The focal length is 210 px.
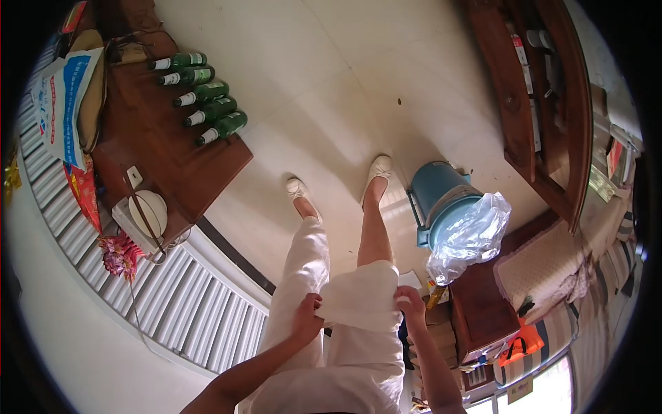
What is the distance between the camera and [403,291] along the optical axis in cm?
47.3

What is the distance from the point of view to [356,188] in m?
0.853

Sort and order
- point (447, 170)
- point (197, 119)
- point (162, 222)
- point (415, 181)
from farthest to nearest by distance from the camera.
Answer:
point (415, 181), point (447, 170), point (197, 119), point (162, 222)

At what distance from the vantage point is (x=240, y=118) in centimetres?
67.3

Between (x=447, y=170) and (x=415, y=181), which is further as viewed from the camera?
(x=415, y=181)

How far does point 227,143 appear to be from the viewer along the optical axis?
0.679 metres

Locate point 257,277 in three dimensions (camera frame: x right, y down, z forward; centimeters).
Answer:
(-42.2, 43.6, 119.7)

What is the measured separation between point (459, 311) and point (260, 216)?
117.4 cm

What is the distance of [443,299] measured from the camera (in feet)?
3.599

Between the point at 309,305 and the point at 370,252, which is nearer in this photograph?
the point at 309,305

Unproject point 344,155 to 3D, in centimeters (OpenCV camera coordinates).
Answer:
(6.8, -19.0, 78.1)

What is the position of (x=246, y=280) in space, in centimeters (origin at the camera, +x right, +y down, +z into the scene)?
(-45.4, 42.1, 108.0)

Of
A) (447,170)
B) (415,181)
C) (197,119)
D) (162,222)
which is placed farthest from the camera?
(415,181)

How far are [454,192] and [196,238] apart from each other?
43.08 inches

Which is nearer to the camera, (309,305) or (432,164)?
(309,305)

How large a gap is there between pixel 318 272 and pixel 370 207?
293 mm

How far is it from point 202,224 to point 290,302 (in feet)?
2.266

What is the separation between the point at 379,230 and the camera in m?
0.662

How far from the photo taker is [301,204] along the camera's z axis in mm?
853

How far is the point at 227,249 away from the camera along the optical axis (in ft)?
3.501

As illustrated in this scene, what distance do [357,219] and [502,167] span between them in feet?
2.459

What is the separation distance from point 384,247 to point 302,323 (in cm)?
32.3

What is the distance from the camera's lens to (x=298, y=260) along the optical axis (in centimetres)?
68.2
